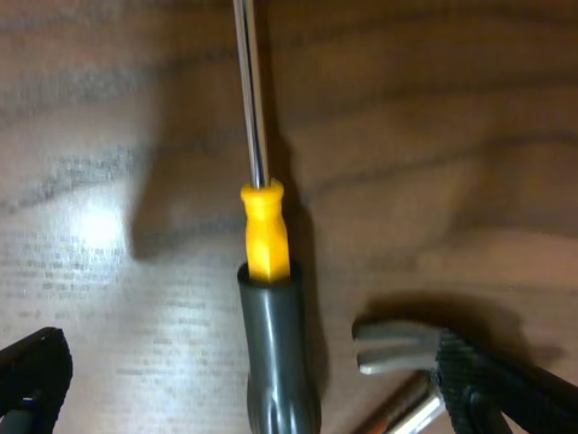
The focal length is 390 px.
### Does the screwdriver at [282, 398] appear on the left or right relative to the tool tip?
right

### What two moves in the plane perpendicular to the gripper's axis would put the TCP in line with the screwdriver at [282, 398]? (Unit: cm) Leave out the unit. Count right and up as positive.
1.1, -2.6

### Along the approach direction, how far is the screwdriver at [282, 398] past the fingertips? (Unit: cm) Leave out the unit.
1.0

